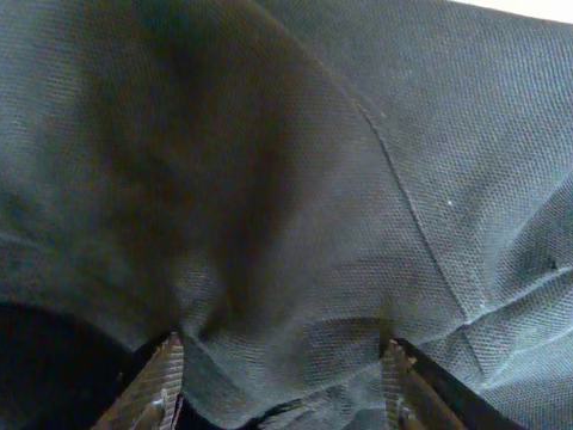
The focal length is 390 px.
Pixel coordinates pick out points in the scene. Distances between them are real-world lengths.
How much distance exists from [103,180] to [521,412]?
0.138 meters

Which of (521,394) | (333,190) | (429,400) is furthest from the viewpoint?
(521,394)

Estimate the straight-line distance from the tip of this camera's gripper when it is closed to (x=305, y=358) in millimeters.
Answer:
7

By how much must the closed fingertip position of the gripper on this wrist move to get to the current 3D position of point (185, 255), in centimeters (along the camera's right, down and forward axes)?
(-2.4, -2.4, 0.1)

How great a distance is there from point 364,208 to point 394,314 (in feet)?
0.092

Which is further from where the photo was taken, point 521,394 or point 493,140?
point 521,394

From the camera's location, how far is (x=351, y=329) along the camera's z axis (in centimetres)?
9.7

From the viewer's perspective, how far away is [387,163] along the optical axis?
0.087 m

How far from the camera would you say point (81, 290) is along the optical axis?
0.099m

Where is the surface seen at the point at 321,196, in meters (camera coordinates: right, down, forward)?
(0.008, -0.004, 0.089)

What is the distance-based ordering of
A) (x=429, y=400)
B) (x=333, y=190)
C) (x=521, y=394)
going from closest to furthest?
1. (x=429, y=400)
2. (x=333, y=190)
3. (x=521, y=394)

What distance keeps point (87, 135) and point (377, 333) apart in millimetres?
84

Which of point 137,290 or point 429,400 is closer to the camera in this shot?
point 429,400

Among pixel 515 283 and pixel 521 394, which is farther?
pixel 521 394

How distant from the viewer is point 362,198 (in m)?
0.089

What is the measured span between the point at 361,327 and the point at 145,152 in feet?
0.223

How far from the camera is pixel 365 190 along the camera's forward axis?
0.088 metres

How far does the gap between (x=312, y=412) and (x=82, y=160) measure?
3.47 inches

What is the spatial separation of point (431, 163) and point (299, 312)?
47 millimetres

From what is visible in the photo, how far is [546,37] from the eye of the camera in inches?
3.32

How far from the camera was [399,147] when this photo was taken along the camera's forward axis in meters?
0.087

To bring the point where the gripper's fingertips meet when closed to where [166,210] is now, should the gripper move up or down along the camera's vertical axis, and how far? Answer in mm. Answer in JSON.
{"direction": "up", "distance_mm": 35}

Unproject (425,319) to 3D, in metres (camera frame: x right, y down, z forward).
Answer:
(0.034, 0.025, 0.094)

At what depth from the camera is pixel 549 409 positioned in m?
0.118

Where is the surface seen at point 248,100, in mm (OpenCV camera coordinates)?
(-9, -26, 88)

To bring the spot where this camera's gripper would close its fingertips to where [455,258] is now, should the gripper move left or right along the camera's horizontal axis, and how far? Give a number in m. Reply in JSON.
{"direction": "right", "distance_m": 0.040}

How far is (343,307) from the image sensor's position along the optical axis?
0.315ft
